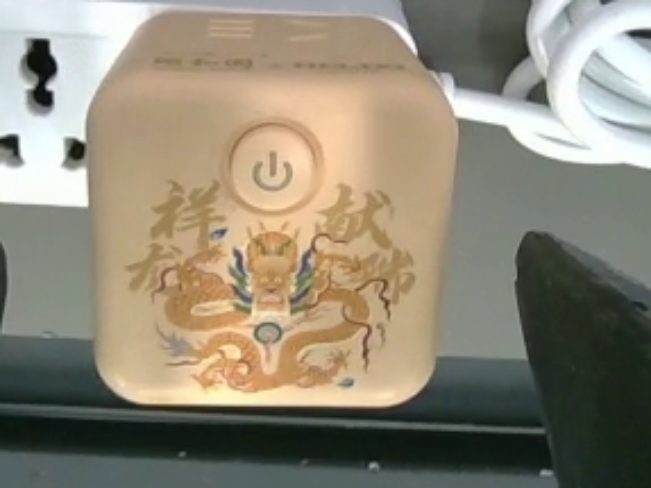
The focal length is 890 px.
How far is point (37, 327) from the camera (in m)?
0.253
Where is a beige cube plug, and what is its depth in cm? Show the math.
Position in the image: (273, 155)
Edge pixels: (90, 207), (446, 212)
Apparent span = sqrt((446 - 90)**2 + (212 - 207)**2) = 356 px
Actual span ~ 5.5 cm
Distance from the camera = focal length * actual span / apparent span = 890 * 5.5 / 356 = 13.8 cm
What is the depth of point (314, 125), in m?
0.132
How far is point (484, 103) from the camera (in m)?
0.213
